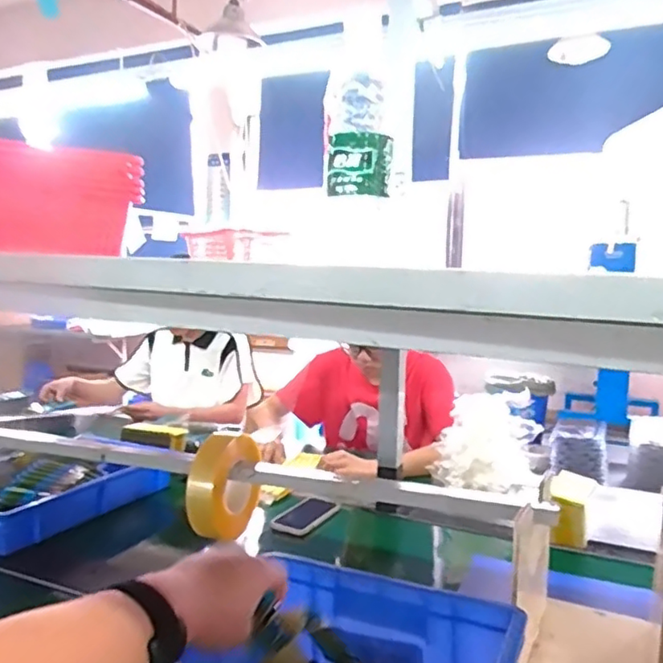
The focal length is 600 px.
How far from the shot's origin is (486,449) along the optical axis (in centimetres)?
131.1

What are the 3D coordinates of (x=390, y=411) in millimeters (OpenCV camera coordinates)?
(118, 162, 1213)

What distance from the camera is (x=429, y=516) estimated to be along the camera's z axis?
1197 millimetres

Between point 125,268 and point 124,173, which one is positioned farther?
point 124,173

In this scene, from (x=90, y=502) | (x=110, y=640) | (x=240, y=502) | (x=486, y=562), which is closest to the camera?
(x=110, y=640)

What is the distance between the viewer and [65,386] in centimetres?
183.2

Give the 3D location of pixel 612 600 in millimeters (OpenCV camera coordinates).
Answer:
(430, 412, 920)

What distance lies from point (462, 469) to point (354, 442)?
0.47 m

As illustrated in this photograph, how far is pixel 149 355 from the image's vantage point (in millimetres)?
2121

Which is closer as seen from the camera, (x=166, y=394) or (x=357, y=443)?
(x=357, y=443)

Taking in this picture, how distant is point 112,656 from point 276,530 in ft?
2.57

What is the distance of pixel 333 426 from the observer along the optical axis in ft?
5.72

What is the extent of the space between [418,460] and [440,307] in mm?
1246

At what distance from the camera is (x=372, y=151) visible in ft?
1.75

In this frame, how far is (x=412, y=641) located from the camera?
2.038ft

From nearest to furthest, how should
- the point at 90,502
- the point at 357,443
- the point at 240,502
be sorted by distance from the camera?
the point at 240,502
the point at 90,502
the point at 357,443

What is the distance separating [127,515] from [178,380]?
97.6 cm

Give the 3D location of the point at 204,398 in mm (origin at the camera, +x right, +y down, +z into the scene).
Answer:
(-453, 239, 2151)

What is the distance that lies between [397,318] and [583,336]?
64 mm

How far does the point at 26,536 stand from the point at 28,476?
0.14 m

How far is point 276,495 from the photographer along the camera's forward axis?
4.134 feet

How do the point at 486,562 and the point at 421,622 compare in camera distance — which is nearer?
the point at 421,622

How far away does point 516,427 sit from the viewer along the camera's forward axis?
132.0 centimetres
